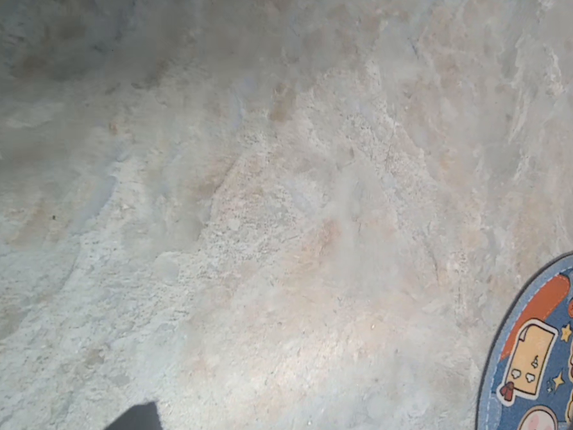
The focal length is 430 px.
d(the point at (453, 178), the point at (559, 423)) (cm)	20
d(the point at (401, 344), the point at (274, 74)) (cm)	15
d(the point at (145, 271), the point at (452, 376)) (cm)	18
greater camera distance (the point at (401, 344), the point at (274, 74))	point at (401, 344)
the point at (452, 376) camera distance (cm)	25
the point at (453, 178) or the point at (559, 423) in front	point at (453, 178)
